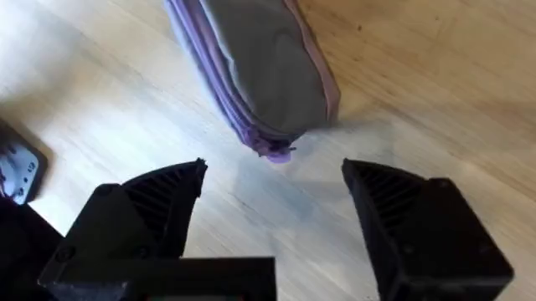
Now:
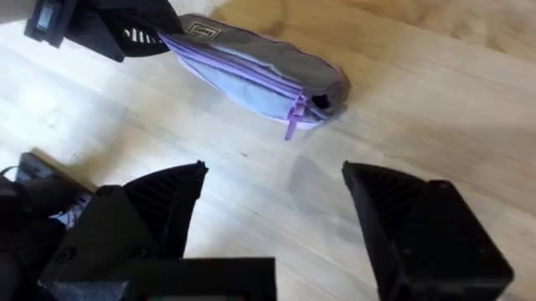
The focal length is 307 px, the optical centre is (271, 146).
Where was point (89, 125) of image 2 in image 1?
[28, 49]
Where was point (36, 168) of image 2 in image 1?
out of view
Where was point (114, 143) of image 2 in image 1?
[60, 78]
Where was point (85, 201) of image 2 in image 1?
[15, 152]
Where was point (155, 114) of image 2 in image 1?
[119, 46]
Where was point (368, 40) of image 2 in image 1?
out of view
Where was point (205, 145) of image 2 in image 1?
[185, 100]
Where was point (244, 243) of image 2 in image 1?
[221, 240]
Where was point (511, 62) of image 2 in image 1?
out of view
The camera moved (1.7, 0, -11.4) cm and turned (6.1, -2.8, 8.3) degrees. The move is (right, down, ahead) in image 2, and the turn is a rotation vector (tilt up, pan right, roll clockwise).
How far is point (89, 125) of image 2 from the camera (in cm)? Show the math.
Match in image 1: (28, 49)
Lens distortion: small
Without the rotation = (28, 49) rotated by (-6.1, 2.8, -8.3) degrees = (48, 119)
Disparity in x = 48 - 89 = -41 px
Pixels from centre = 48 - 271 = -223 px
Depth = (focal length × move right - pixels from centre × move ahead) / disparity = (307 × 1.7 - (-223) × (-11.4)) / (-41) = (521.9 - 2542.2) / (-41) = -2020.3 / (-41) = 49.3 cm
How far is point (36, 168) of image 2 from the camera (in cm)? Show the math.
Match in image 1: out of view, so can't triangulate
Estimated depth ≈ 52.5 cm
